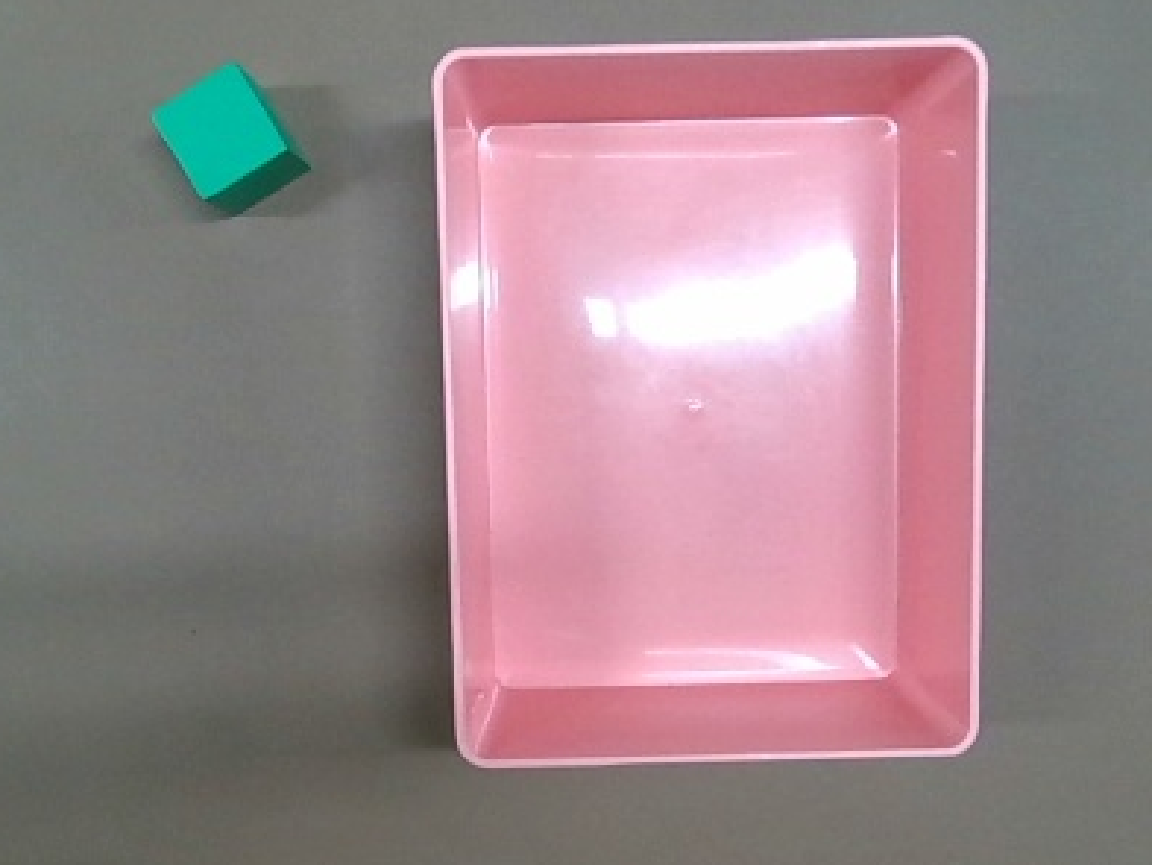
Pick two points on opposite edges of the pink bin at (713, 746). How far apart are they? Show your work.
True span ≈ 32.4 cm
Edges: (708, 46), (722, 762)
Apparent span = sqrt((722 - 708)^2 + (762 - 46)^2) = 716 px
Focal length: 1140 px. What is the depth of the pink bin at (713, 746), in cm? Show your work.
Depth = focal length * true span / apparent span = 1140 * 32.4 / 716 = 51.6 cm
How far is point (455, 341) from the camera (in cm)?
52.2
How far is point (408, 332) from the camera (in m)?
0.60
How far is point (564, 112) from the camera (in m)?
0.57
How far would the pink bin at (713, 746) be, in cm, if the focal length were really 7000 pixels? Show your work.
Depth = focal length * true span / apparent span = 7000 * 32.4 / 716 = 316.8 cm
